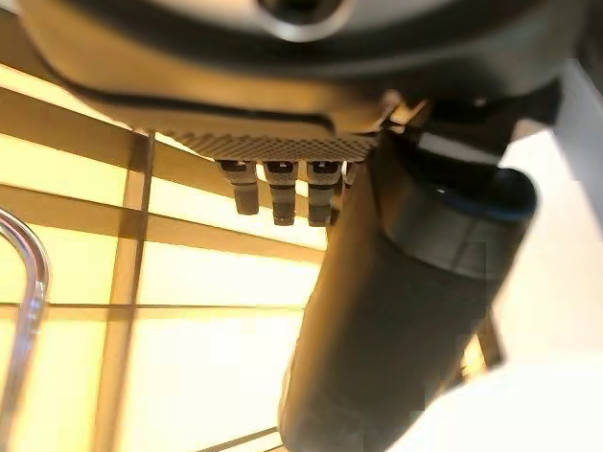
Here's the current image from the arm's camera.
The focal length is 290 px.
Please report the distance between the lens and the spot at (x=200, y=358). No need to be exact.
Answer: 0.52m
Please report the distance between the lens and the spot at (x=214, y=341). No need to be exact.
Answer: 0.54m
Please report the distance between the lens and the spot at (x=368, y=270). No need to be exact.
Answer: 0.06m
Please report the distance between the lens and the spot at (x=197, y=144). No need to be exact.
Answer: 0.08m
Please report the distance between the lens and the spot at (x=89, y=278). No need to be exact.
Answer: 0.44m
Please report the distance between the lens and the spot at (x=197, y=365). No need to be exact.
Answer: 0.51m
